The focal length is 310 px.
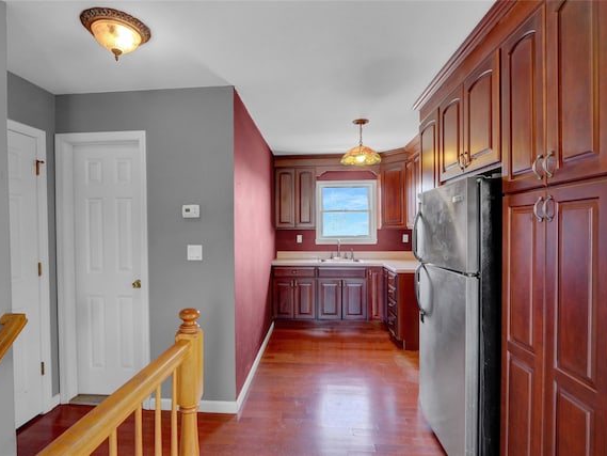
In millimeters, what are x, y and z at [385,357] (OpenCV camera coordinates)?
(877, 1388, 3315)

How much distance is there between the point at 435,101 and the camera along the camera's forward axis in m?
2.20

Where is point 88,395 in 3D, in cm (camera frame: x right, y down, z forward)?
(-176, 136, 243)

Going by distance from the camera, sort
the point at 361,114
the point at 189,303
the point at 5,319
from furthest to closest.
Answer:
the point at 361,114 → the point at 189,303 → the point at 5,319

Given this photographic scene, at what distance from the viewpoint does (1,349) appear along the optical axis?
49.6 inches

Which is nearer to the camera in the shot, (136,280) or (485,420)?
(485,420)

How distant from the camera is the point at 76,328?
239 centimetres

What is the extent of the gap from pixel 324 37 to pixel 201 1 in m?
0.67

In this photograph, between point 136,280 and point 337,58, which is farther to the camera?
point 136,280

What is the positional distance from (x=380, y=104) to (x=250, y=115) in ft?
3.91

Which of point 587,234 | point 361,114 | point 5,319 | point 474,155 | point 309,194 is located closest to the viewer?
point 587,234

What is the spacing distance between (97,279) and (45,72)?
59.5 inches

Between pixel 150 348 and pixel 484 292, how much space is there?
230 centimetres

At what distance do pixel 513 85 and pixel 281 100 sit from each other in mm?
1689

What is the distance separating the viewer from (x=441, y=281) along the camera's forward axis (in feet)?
6.11

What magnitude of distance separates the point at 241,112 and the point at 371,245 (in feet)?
9.73

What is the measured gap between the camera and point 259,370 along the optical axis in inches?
117

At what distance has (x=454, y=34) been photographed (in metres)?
1.71

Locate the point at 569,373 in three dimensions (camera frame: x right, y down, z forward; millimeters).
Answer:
(942, 516, 1116)

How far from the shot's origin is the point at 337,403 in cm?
243

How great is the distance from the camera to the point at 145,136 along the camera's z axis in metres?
2.29

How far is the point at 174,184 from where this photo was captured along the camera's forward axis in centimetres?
228

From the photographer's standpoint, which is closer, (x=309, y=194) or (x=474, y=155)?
(x=474, y=155)
